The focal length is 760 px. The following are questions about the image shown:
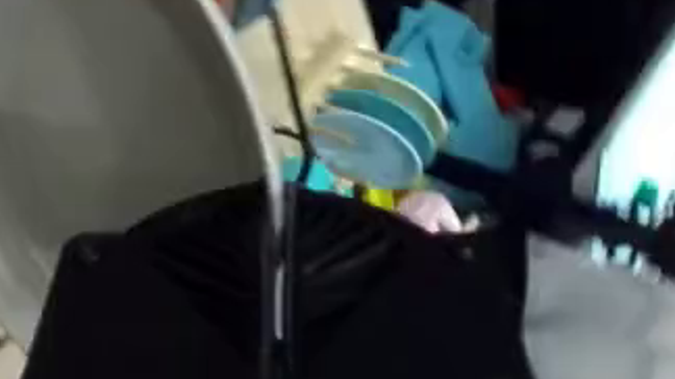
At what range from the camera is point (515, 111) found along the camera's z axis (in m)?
2.92

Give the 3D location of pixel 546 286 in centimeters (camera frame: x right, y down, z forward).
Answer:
(41.8, 19.3, 160.3)

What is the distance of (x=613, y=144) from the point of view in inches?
70.17

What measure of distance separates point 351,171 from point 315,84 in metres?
0.09

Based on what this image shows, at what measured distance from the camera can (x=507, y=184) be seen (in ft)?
5.28

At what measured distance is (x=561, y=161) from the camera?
1638mm

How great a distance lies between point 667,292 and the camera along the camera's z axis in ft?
4.88

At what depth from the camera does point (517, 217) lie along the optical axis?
1605mm

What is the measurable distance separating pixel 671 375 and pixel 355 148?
40.23 inches

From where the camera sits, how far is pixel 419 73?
2.24 metres

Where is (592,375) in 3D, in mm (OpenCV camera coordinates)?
(486, 357, 1549)

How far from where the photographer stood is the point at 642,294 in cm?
151.0

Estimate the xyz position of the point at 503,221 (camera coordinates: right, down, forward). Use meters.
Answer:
(0.339, 0.065, 1.630)

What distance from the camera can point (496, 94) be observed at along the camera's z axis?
2.86 metres

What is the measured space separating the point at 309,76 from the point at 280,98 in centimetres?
4.5
